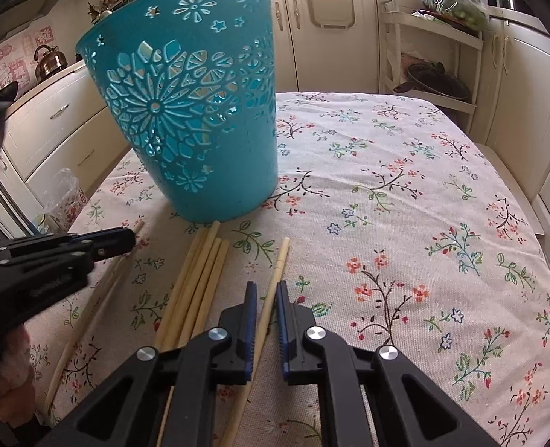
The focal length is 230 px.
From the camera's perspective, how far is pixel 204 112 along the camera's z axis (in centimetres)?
10.7

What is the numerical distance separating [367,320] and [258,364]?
0.06 metres

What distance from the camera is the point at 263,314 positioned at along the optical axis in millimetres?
119

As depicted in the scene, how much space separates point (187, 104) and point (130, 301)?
0.13 metres

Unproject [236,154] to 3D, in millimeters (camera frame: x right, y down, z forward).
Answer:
(-23, -42, 136)

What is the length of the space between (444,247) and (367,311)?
0.251 ft

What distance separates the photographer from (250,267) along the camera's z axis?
0.470 feet

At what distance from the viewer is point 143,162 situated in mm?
137

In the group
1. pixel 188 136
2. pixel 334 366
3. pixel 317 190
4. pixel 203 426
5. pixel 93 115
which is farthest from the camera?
pixel 93 115

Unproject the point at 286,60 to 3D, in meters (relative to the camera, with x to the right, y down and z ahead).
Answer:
(0.055, -0.714, 0.834)

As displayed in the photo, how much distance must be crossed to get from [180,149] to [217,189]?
0.130ft

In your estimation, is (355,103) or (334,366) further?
(355,103)

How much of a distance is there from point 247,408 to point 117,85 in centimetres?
17.6

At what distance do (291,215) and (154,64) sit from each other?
132 millimetres

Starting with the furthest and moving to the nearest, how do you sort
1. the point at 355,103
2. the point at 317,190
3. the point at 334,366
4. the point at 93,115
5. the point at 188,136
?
1. the point at 93,115
2. the point at 355,103
3. the point at 317,190
4. the point at 188,136
5. the point at 334,366

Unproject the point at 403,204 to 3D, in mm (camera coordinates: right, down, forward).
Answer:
(100, -15, 161)

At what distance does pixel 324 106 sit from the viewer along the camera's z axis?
0.30m

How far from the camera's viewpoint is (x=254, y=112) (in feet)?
0.41

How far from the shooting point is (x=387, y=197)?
6.62 inches

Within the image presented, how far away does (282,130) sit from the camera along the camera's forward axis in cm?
26.0

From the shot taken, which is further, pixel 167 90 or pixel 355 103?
pixel 355 103

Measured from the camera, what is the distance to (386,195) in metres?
0.17

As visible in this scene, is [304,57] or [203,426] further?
[304,57]
